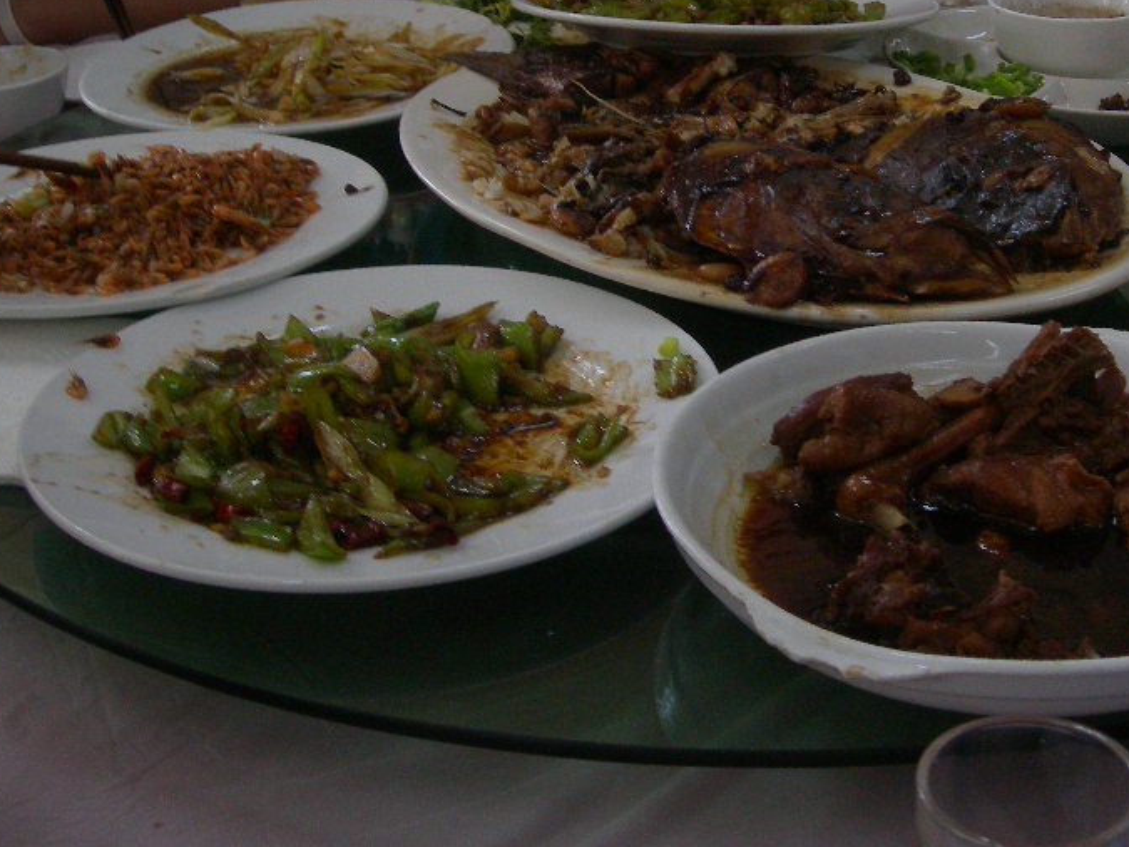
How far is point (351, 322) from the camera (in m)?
0.700
